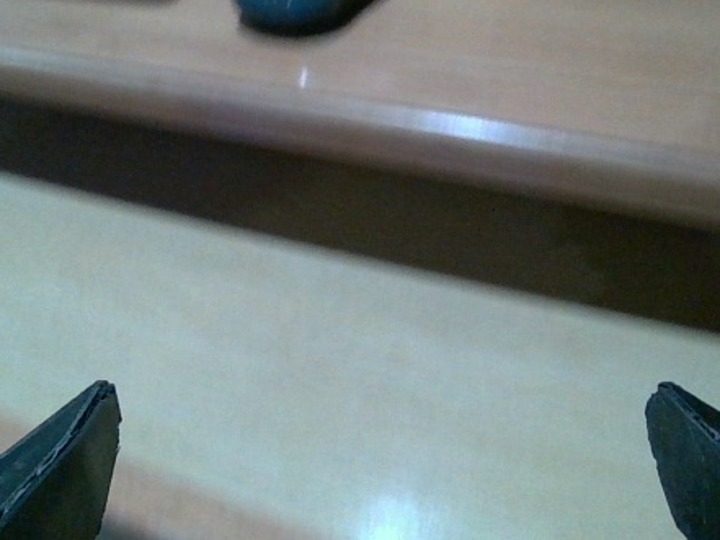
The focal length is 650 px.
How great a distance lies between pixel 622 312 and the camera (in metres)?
0.281

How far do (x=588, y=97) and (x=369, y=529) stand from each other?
18.0 cm

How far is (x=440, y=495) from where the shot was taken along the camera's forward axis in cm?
22.1

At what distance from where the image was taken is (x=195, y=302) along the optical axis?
28.8 cm

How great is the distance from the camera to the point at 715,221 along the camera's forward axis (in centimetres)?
23.5

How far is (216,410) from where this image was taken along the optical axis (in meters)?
0.246

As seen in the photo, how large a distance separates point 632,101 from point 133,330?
0.223 m

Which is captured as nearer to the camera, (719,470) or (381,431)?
(719,470)

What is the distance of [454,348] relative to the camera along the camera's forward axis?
0.880ft

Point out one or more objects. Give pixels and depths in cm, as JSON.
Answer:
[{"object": "pulled-out keyboard tray", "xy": [294, 354], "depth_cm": 26.6}]

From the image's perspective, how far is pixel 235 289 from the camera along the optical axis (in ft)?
0.964

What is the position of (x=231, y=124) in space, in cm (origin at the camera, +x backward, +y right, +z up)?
(-27.3, -5.5, 6.2)

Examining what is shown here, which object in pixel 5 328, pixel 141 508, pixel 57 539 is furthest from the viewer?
pixel 5 328

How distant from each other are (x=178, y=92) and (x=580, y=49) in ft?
0.570

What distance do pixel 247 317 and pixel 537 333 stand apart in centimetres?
12.3

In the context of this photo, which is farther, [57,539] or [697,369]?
[697,369]

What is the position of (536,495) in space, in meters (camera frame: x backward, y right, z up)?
(-0.221, 0.059, -0.075)

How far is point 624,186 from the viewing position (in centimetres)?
23.6
